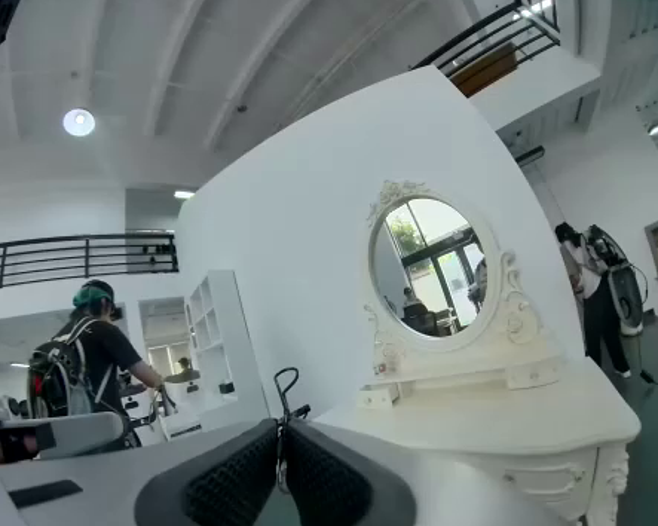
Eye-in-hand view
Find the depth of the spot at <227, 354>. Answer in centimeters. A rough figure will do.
154cm
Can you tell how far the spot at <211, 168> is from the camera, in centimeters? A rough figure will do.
465cm
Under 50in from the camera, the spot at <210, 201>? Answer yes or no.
No
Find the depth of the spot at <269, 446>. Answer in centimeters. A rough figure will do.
8cm
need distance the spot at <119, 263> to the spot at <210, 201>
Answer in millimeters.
2123mm
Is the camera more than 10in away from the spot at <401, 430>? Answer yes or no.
Yes
